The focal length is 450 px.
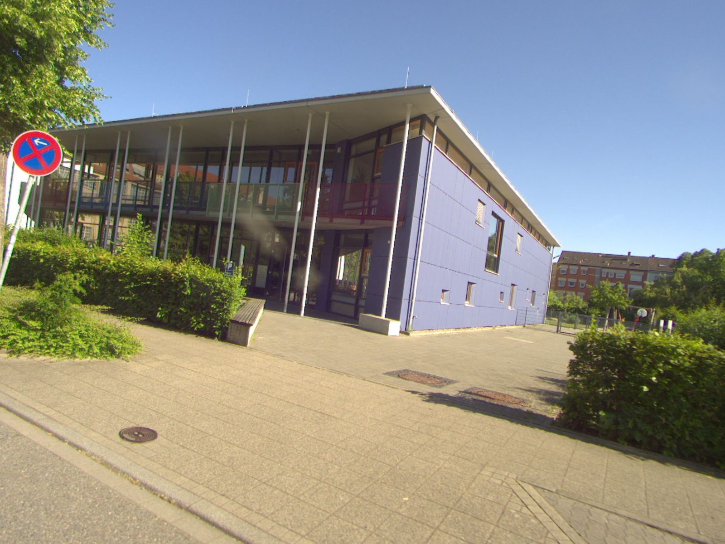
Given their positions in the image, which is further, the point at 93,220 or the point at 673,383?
the point at 93,220

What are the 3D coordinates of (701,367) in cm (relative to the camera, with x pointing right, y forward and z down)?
(362, 477, 98)

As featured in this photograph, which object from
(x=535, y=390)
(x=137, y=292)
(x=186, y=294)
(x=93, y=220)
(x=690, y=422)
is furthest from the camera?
(x=93, y=220)

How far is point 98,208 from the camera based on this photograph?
2315cm

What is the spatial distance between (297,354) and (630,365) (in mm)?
5197

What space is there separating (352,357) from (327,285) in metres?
9.49

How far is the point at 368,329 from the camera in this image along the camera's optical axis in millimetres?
13457

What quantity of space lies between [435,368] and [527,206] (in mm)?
19528

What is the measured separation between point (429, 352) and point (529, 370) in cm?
231

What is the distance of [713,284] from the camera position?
49534 mm

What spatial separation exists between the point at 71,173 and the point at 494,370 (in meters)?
28.2

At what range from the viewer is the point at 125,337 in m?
6.20

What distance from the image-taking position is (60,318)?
5854mm

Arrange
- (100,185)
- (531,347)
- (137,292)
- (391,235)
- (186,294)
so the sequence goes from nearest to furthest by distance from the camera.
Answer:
(186,294)
(137,292)
(391,235)
(531,347)
(100,185)

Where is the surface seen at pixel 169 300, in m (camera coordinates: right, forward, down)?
(-3.91, 9.03, 0.56)

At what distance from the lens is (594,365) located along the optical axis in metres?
5.47

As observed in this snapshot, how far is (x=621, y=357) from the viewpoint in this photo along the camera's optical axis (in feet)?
17.9

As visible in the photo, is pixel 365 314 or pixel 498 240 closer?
pixel 365 314

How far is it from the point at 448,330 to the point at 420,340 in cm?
505

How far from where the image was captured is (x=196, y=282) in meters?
8.67

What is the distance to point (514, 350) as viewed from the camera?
14.2 meters

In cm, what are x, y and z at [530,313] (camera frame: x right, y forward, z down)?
(1247, 3323, 302)

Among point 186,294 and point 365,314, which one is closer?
point 186,294
